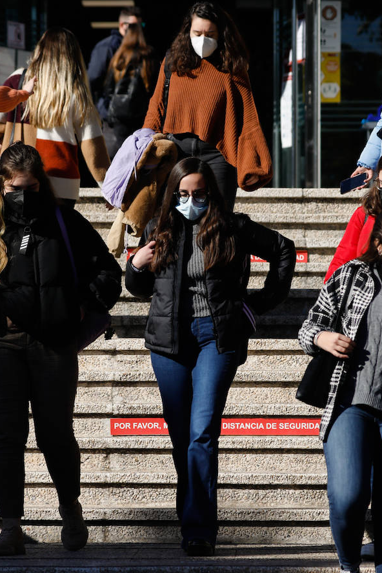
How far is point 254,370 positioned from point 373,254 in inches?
148

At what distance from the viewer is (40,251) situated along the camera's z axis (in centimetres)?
1033

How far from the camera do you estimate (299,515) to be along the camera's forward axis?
1117 cm

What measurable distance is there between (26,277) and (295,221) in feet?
21.9

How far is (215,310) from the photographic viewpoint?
34.1ft

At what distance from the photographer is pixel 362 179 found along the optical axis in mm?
12850

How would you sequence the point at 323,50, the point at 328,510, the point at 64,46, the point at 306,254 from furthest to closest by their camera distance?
1. the point at 323,50
2. the point at 306,254
3. the point at 64,46
4. the point at 328,510

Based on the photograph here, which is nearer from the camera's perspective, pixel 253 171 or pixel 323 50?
pixel 253 171

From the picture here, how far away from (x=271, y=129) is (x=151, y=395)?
16.4m

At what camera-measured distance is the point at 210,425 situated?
10.1 m

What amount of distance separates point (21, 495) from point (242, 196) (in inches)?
314

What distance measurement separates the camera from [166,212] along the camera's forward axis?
10714mm

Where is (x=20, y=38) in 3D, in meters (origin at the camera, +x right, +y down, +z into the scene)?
(-1.94, -2.82, 26.29)

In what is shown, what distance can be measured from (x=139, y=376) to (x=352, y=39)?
48.7ft

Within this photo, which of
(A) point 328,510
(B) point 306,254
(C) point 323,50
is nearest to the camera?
(A) point 328,510

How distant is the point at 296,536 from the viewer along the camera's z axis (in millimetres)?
11147

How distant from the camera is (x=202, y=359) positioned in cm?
1038

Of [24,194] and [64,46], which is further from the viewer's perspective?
[64,46]

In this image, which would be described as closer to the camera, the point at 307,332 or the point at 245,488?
the point at 307,332

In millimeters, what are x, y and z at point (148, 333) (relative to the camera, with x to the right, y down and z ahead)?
(-194, 217, 10609)

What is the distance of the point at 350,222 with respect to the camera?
11.0 meters

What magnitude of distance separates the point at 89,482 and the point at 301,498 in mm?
1049

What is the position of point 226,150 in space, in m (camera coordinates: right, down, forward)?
(0.20, -0.77, 13.17)
